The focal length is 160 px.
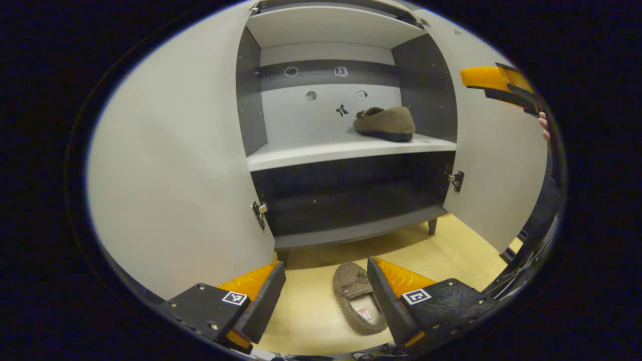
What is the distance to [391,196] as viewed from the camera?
0.472m

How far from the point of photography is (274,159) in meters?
0.254

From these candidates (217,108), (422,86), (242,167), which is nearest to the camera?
(217,108)

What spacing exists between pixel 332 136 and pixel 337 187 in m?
0.202

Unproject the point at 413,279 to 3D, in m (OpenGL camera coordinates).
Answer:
(0.068, -0.081, -0.083)

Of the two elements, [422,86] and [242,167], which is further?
[422,86]

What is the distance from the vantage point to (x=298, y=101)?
0.436 meters

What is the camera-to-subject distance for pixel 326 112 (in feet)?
1.527

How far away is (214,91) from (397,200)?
0.522 metres

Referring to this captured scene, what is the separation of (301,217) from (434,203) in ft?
1.321

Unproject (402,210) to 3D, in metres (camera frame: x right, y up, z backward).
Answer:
(0.227, -0.088, -0.402)

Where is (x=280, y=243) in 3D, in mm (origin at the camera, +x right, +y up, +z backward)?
(-96, -163, -342)

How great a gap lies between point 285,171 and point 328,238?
288mm

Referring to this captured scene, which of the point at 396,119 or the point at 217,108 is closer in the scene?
the point at 217,108

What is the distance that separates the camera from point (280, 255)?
1.399ft

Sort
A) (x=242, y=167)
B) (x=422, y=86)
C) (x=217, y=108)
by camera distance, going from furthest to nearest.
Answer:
(x=422, y=86), (x=242, y=167), (x=217, y=108)

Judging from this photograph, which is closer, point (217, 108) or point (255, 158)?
point (217, 108)

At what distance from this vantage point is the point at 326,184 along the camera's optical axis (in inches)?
22.02

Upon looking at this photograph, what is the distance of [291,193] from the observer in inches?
21.51

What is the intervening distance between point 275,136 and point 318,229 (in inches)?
13.61

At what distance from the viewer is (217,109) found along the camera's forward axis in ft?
0.514

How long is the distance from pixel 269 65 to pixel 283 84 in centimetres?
10.0

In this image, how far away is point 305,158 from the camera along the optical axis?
26.0 cm
